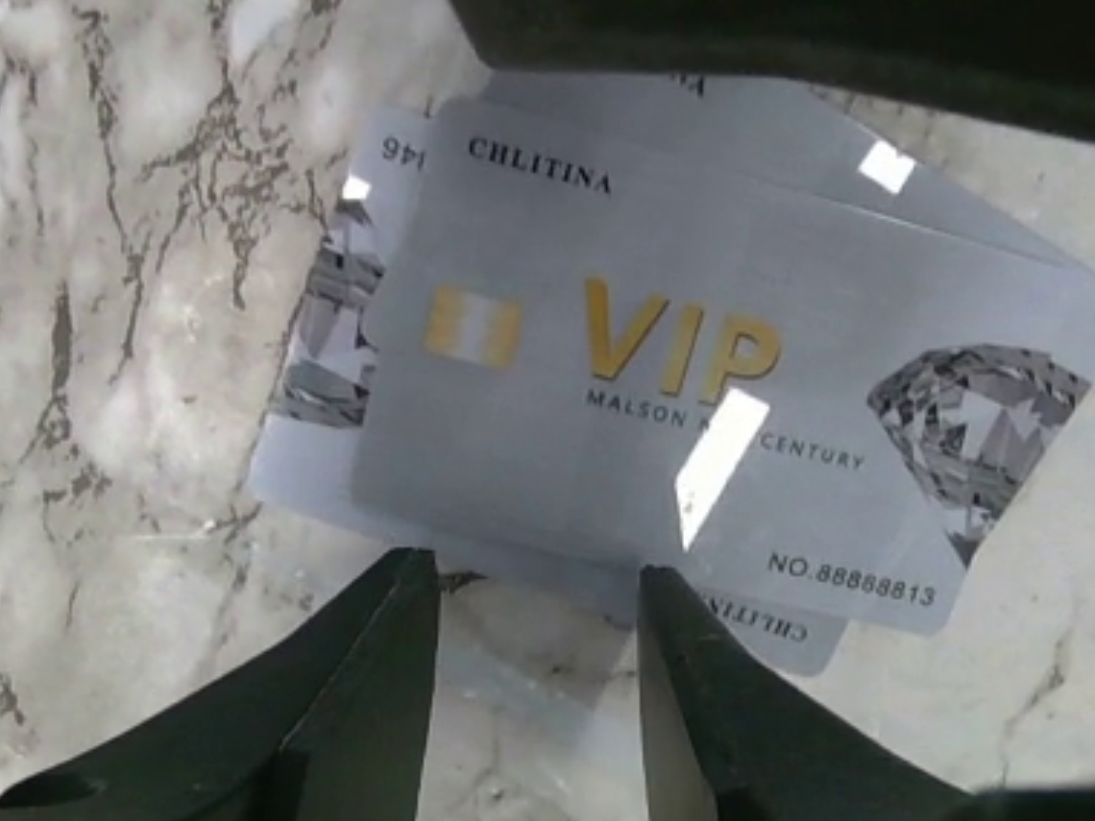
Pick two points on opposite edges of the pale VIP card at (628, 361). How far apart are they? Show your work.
Physical size ≈ 9.2 cm
Edge pixels: (381, 292), (1028, 473)
Apparent size = √((1028 - 381)² + (473 - 292)²) = 672 px
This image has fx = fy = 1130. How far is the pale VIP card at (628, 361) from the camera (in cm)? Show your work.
Depth = focal length · physical size / apparent size = 1130 · 9.2 / 672 = 15.5 cm
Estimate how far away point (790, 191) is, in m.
0.143
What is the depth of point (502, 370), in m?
0.147
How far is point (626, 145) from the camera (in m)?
0.140
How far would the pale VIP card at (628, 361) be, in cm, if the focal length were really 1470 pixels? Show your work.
Depth = focal length · physical size / apparent size = 1470 · 9.2 / 672 = 20.1 cm
